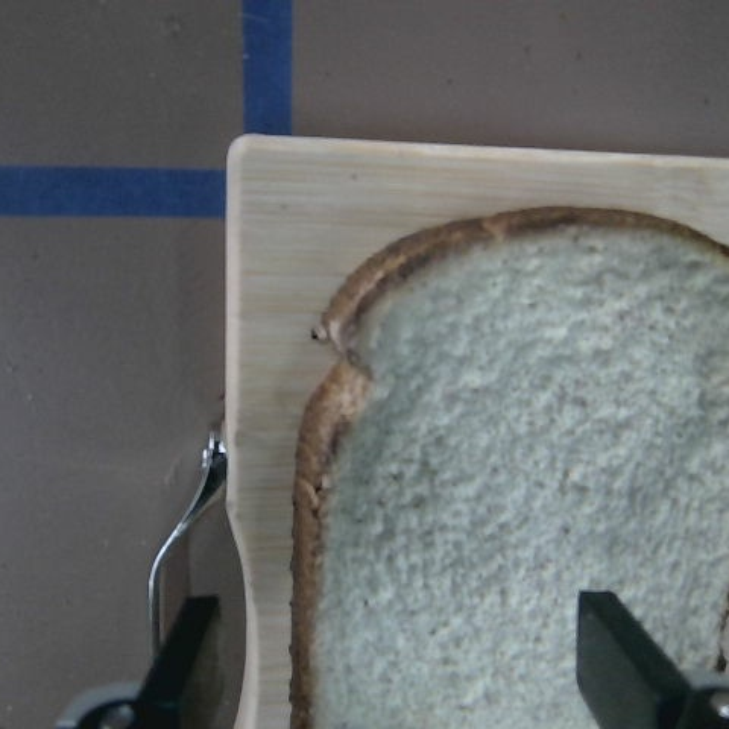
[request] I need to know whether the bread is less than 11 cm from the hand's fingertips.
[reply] Yes
